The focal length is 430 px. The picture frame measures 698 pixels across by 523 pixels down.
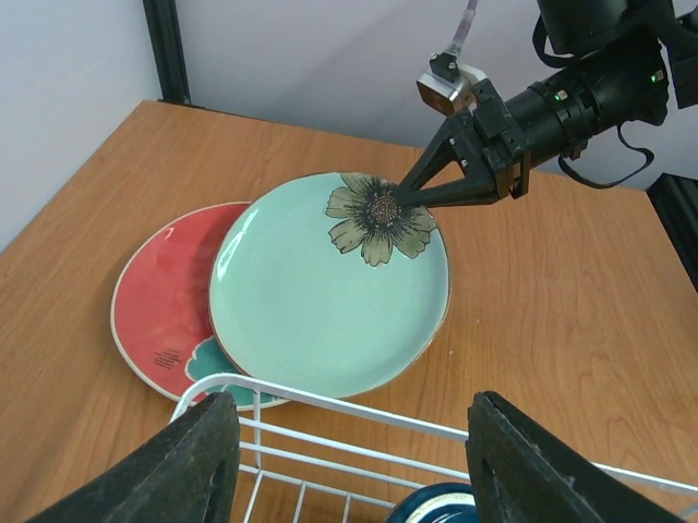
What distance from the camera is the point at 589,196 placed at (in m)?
0.56

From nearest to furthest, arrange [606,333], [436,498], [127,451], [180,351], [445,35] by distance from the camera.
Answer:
[436,498], [127,451], [180,351], [606,333], [445,35]

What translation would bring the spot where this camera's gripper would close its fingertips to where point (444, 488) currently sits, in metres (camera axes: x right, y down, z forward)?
(0.047, 0.075, 0.111)

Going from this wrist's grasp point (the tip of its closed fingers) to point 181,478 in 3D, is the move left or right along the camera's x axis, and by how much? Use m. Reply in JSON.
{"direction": "left", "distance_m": 0.027}

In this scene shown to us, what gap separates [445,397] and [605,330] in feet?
0.63

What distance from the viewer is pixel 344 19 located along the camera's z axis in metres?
0.54

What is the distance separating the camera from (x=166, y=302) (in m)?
0.36

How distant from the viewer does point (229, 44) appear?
585 mm

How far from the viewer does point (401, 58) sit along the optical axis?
0.56 meters

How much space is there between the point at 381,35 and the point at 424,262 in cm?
35.4

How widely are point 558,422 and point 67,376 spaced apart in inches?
15.52

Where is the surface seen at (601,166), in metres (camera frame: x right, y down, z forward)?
(0.368, -0.139, 0.608)

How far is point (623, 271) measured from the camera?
1.550ft

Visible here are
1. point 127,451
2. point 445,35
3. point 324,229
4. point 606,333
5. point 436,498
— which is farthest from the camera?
point 445,35

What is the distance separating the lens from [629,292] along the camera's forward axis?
1.489 ft

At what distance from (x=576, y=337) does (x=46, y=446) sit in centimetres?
44.8

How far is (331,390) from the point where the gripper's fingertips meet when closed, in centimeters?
22.3

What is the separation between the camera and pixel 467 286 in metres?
0.43

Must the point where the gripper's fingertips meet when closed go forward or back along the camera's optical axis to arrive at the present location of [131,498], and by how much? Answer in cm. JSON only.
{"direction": "back", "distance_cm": 4.0}

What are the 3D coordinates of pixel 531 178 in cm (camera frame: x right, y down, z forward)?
(24.8, -11.3, 56.6)

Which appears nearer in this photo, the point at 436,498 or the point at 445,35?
the point at 436,498

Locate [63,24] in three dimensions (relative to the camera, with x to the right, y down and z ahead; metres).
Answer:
(-0.277, -0.234, 0.415)

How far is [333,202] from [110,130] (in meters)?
0.33

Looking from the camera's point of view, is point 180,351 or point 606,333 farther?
point 606,333

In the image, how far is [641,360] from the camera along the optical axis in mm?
399

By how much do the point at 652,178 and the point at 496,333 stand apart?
16.36 inches

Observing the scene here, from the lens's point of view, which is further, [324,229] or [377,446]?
[324,229]
